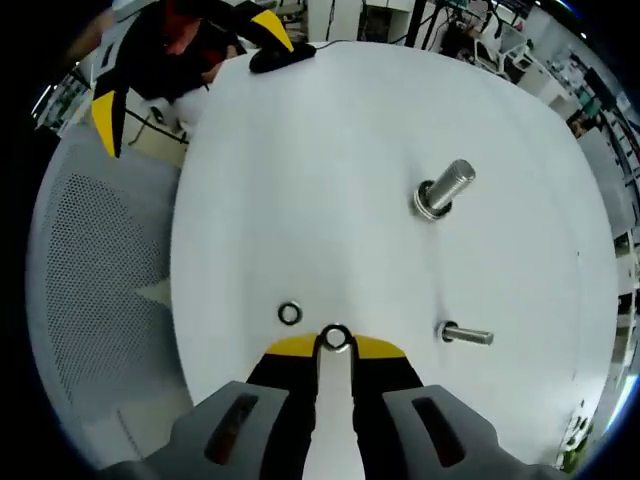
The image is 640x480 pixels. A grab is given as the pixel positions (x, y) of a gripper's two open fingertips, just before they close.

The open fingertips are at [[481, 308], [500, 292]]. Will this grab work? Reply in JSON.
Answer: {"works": false, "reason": "misses"}

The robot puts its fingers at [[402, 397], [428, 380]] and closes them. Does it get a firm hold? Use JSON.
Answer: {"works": false, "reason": "misses"}

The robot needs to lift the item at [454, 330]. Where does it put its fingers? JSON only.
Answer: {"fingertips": [[462, 363], [463, 303]]}

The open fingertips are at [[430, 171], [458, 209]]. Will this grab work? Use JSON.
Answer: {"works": true}

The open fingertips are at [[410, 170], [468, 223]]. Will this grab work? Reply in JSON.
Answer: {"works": true}

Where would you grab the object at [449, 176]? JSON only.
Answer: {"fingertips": [[425, 170], [463, 210]]}

